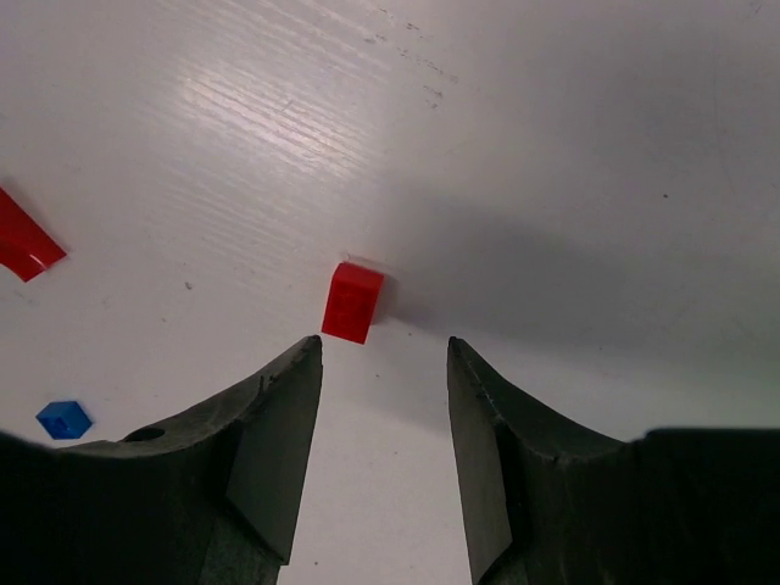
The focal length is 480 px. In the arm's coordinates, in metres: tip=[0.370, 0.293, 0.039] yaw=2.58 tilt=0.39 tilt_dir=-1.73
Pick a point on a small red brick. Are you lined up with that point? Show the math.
Small red brick: at (352, 302)
Spot straight below the gripper: (396, 309)
Error right in the image ~ -0.013 m
Error up in the image ~ 0.007 m
Image right, in the arm's axes = (cos(yaw), sin(yaw)) = (cos(2.58), sin(2.58)) = (-0.846, 0.533)
Image up, in the arm's axes = (-sin(yaw), cos(yaw)) = (-0.533, -0.846)
Move = error right * image right + error up * image up = -0.013 * (-0.846, 0.533) + 0.007 * (-0.533, -0.846) = (0.007, -0.013) m
New position = tip + move = (0.370, 0.293) + (0.007, -0.013) = (0.377, 0.280) m
Length of the move = sqrt(0.007**2 + (-0.013)**2) = 0.015 m
Lined up (within 0.02 m)? 0.015 < 0.02, so yes
